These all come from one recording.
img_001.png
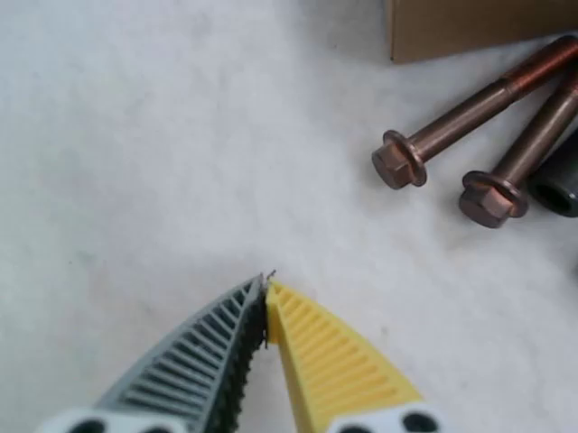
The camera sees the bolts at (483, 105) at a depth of thirteen centimetres.
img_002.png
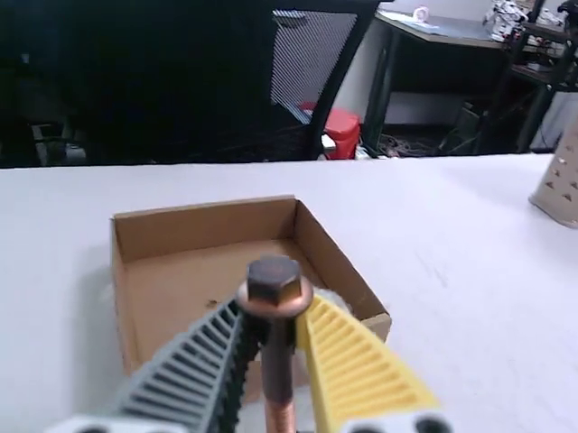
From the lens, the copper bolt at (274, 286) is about eleven centimetres away.
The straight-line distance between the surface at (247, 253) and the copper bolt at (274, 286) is twenty-six centimetres.
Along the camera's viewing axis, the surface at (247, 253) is thirty-six centimetres out.
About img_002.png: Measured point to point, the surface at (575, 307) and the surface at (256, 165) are thirty-seven centimetres apart.
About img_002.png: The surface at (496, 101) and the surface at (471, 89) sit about thirty-seven centimetres from each other.
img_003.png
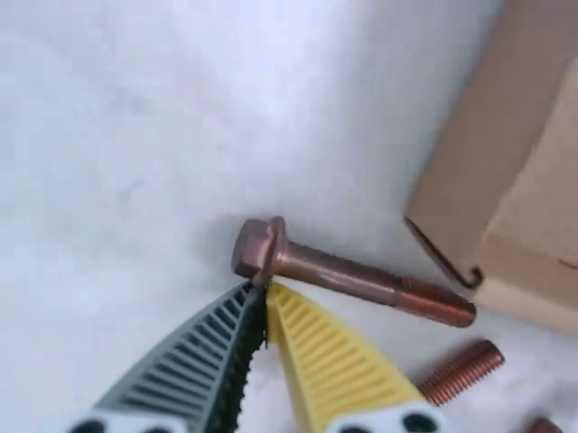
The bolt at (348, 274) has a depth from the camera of twelve centimetres.
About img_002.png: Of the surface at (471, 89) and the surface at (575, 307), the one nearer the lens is the surface at (575, 307).
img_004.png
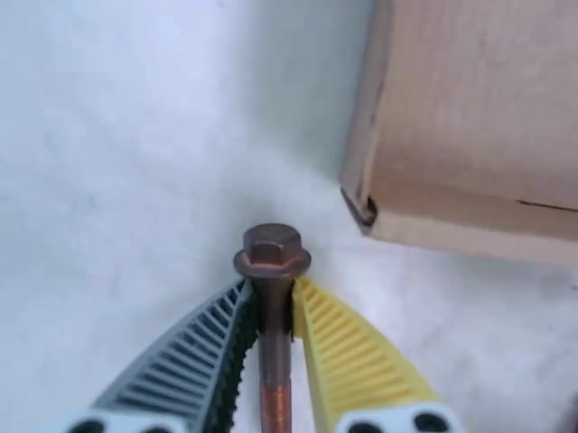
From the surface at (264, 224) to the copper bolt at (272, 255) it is one centimetre.
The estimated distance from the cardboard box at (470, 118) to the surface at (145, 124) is nine centimetres.
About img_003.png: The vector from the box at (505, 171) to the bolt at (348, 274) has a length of five centimetres.
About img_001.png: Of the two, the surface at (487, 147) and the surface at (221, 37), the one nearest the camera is the surface at (487, 147).
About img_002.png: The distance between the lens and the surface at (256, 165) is fifty-two centimetres.
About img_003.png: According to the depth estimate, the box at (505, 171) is eight centimetres from the camera.
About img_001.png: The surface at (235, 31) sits seventeen centimetres from the camera.
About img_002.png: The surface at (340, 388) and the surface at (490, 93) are two hundred fifty-three centimetres apart.
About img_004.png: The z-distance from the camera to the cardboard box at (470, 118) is eleven centimetres.
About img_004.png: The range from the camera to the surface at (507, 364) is thirteen centimetres.
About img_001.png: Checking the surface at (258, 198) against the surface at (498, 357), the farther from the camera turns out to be the surface at (258, 198).
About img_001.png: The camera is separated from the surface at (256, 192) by fifteen centimetres.
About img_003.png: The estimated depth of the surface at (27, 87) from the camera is eleven centimetres.
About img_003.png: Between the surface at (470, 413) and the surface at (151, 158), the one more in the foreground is the surface at (151, 158).
